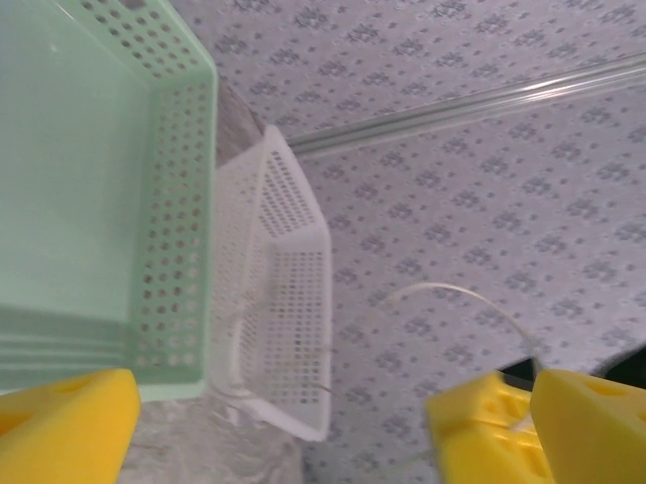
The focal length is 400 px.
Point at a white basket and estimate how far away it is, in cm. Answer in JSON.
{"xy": [273, 254], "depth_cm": 67.5}
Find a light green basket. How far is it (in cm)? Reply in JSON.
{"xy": [108, 80], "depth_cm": 37.7}
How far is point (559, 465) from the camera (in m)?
0.08
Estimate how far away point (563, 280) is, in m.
0.70
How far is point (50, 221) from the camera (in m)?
0.30
